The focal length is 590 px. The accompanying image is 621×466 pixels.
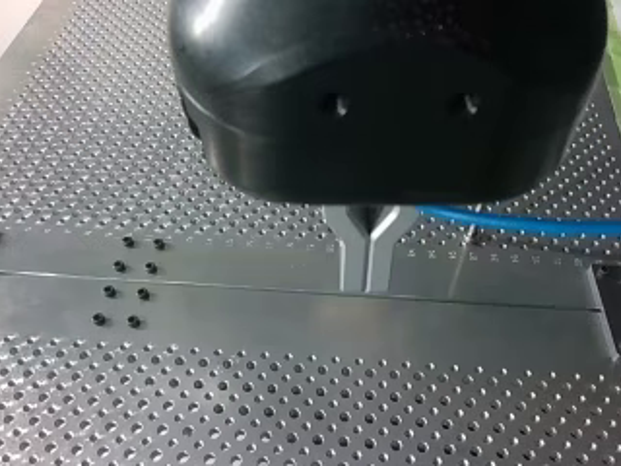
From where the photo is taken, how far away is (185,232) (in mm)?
591

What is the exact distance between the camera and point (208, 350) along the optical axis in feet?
1.641

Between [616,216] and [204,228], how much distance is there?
0.423 m

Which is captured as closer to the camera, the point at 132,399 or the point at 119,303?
the point at 132,399

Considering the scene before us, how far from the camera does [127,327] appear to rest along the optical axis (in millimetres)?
516

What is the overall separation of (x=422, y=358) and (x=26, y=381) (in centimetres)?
32.6

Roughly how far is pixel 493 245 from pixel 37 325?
429 millimetres

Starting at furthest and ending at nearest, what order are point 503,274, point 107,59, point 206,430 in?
point 107,59
point 503,274
point 206,430

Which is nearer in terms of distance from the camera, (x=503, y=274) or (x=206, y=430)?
(x=206, y=430)

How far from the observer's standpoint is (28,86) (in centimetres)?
75.3

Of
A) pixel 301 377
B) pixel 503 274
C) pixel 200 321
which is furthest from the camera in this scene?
pixel 503 274

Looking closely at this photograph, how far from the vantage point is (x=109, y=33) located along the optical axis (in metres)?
0.837

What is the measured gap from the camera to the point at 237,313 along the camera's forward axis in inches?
20.71

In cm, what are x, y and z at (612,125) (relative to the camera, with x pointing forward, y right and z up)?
(70.8, 36.2, 12.9)

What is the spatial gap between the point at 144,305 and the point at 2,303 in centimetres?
12.5

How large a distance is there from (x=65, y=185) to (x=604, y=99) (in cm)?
64.9

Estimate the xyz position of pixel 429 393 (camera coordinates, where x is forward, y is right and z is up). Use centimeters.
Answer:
(47.4, 9.7, -13.0)

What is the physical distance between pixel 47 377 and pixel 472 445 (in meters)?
0.343

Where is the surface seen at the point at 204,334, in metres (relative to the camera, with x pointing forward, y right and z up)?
(0.510, -0.092, -0.088)

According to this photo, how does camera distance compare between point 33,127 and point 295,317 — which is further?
point 33,127

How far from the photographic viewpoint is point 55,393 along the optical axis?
1.556 feet

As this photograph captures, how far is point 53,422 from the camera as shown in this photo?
0.457 metres

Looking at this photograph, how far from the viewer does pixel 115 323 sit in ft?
1.700
